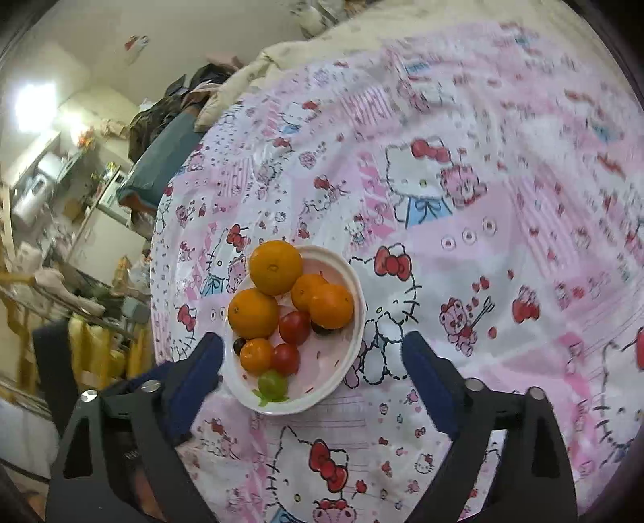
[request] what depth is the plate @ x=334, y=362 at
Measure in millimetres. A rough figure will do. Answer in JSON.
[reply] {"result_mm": 227}
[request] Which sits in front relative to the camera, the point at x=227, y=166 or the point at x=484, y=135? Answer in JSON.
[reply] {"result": "point at x=484, y=135"}
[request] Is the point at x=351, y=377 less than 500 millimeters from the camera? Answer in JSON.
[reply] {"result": true}
